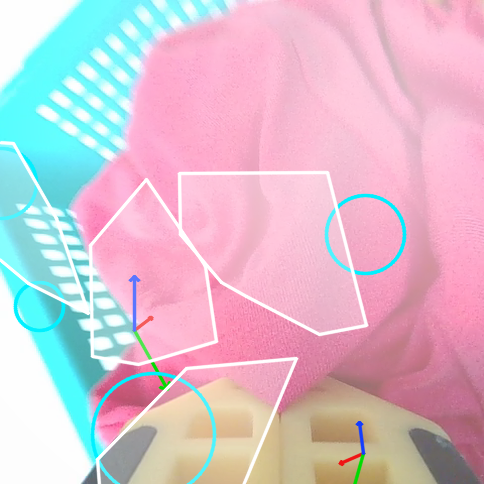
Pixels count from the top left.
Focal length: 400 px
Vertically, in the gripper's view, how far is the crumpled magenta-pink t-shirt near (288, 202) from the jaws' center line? Around 1.6 inches up, I think.
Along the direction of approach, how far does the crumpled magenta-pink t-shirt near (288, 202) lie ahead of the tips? The crumpled magenta-pink t-shirt near (288, 202) is 0.6 inches ahead.
